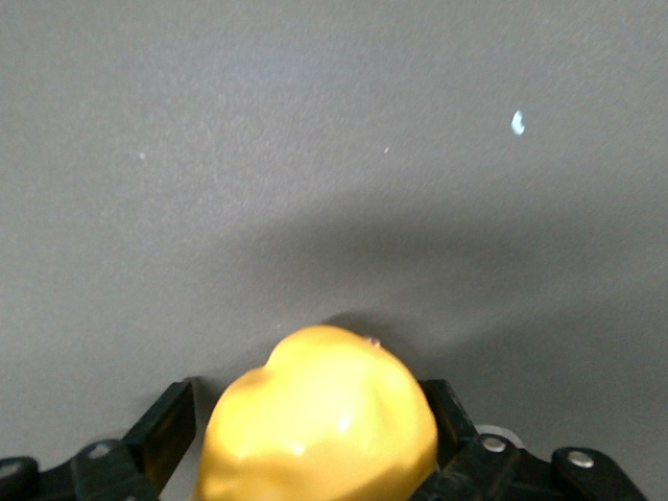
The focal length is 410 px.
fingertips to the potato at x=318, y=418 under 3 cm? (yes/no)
No
